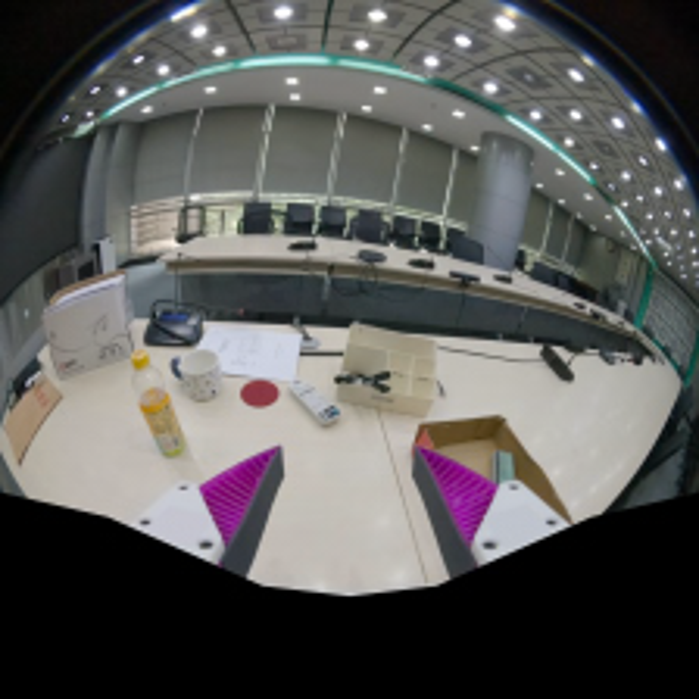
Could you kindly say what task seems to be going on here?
The gripper is open and empty above the table, perhaps about to pick something up, but the exact task isn't clear.

What is the true 3D distance from the upright yellow bottle near (x=163, y=419) to the large white table near (x=344, y=500) (centimetres)?
32.9

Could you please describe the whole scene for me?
This is a wide fisheye view of a large room with long pale tables, a row of dark chairs and many round ceiling lights. On the nearest table there are a bottle with a yellow cap, a patterned mug, a red disc, a white remote control, some paper, a compartmented beige box and an open brown box. Two gripper fingers with purple ribbed pads reach in from the bottom of the view.

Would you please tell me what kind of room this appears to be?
A large conference room.

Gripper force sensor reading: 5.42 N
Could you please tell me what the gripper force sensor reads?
It reads 5.42 N.

Check which of the spot at pixel (x=475, y=413) and the upright yellow bottle near (x=163, y=419) is farther from the camera.
spot at pixel (x=475, y=413)

Calculate the distance from the spot at pixel (x=298, y=491) to the spot at pixel (x=388, y=491). Report lengths in centimetres.
15.6

Say the depth of the large white table near (x=344, y=500). Report lengths in centimetres.
40.3

